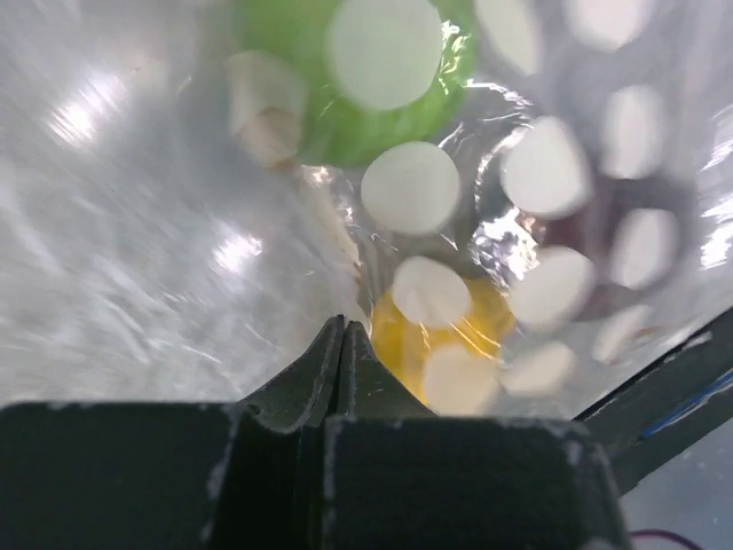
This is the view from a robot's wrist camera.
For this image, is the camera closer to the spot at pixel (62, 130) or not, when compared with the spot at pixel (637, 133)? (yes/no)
yes
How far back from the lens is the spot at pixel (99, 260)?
7.4 inches
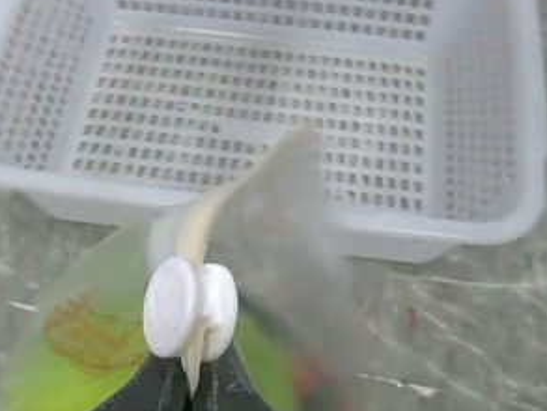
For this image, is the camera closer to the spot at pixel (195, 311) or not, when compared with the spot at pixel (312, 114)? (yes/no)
yes
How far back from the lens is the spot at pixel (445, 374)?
18.4 inches
